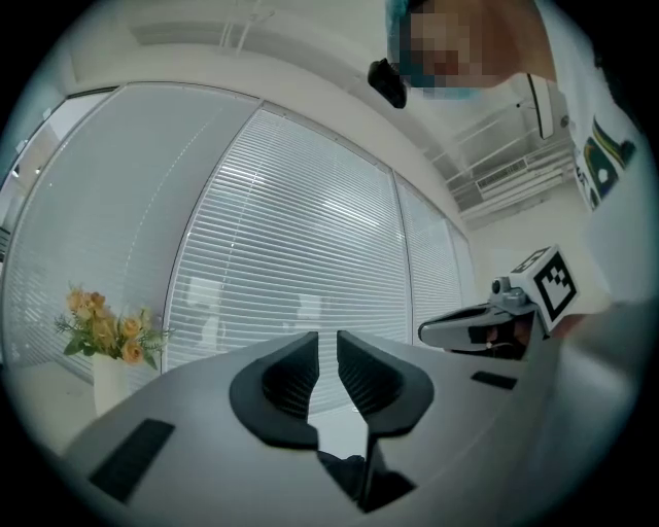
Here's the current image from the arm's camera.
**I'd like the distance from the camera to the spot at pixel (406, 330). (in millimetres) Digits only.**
836

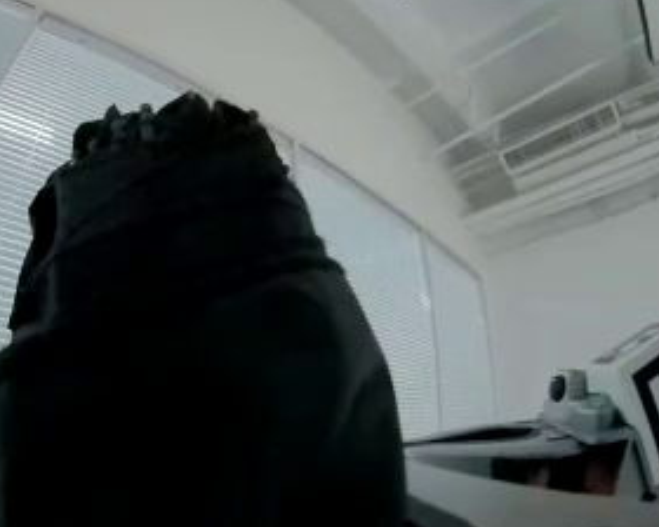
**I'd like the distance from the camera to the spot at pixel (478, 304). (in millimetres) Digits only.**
2948

